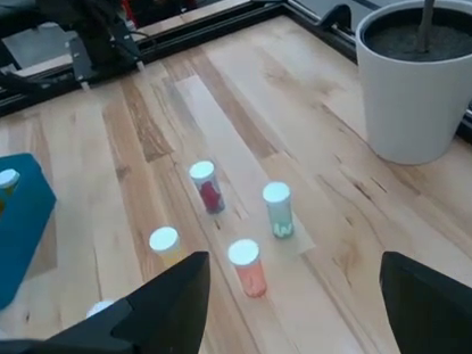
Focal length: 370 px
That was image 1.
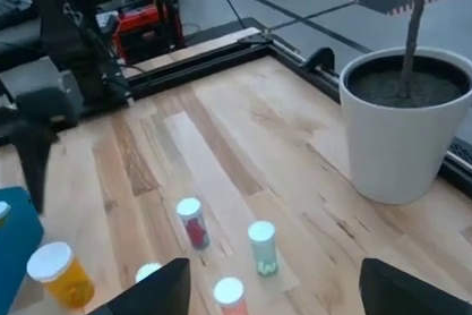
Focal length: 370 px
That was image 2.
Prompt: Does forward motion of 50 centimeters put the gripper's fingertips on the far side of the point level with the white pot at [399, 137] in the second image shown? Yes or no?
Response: yes

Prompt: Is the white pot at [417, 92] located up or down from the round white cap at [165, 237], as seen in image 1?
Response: up

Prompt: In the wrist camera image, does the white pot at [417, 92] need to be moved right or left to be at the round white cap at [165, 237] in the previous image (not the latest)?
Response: left

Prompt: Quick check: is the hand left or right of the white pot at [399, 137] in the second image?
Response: left

